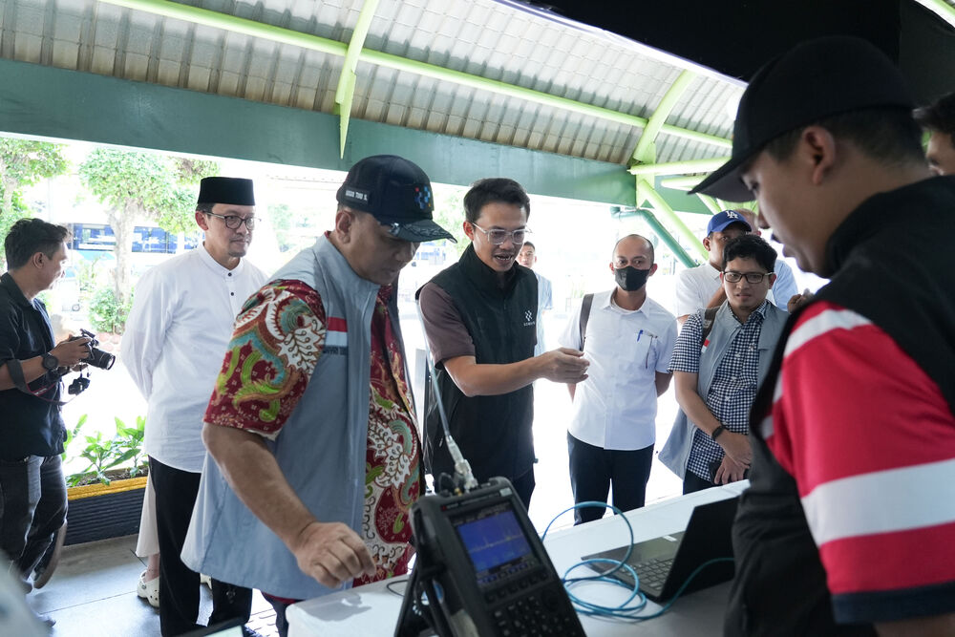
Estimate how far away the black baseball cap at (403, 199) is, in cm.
144.0
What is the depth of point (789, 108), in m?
0.792
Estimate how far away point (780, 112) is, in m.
0.792
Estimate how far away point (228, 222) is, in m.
2.442
